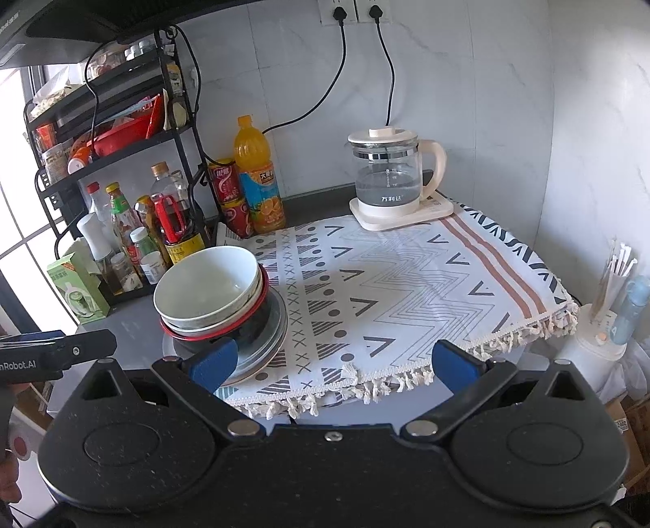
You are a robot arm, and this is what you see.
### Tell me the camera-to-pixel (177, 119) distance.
48.3 cm

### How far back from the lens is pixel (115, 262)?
54.1 cm

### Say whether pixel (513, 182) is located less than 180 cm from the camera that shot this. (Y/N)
Y

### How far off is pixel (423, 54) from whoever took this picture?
61.5 cm

